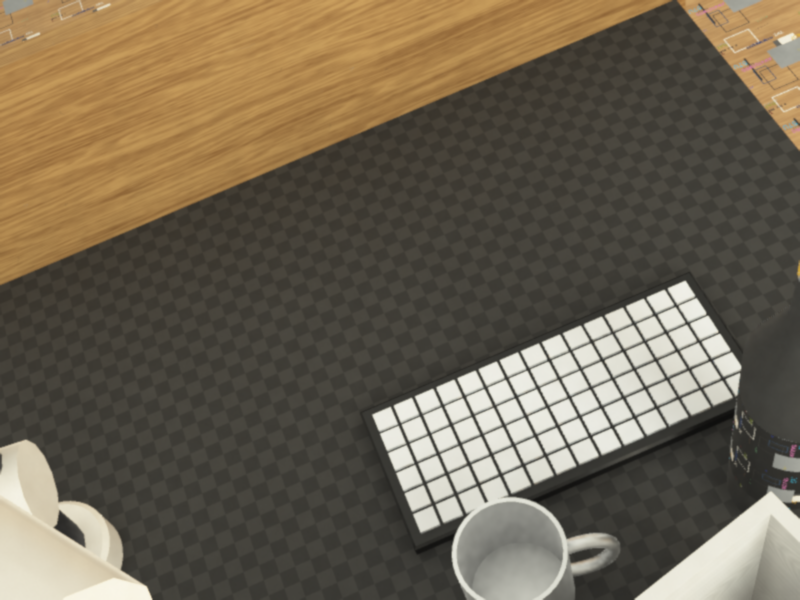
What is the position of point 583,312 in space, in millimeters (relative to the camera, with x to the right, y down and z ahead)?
(156, 11, 961)

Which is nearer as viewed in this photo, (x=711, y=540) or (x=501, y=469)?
(x=711, y=540)

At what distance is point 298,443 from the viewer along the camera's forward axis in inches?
37.22

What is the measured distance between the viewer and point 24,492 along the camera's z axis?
77.8 centimetres

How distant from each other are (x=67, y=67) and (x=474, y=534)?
1.648ft

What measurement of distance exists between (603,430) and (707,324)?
12.5 centimetres

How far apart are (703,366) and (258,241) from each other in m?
0.426

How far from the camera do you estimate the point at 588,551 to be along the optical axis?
850mm

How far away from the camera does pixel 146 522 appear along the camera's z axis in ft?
3.059

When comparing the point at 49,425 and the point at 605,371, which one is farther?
the point at 49,425

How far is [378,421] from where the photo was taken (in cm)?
92.3

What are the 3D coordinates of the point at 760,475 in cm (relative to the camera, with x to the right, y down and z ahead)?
(24.6, 12.0, 77.1)

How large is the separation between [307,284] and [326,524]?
0.768ft

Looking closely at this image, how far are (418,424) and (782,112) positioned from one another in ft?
4.263

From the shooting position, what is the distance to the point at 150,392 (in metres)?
1.000

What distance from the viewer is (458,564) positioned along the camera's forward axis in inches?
30.81

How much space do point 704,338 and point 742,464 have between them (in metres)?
0.151

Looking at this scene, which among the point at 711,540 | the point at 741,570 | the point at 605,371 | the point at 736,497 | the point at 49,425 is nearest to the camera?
the point at 711,540

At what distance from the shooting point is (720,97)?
105.7 cm

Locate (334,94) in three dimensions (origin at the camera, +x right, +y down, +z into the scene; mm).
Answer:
(-62, -194, 1066)

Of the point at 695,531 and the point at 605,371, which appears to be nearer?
the point at 695,531

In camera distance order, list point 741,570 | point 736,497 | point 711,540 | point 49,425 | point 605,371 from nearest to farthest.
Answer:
point 711,540 < point 741,570 < point 736,497 < point 605,371 < point 49,425

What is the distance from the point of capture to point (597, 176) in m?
1.035
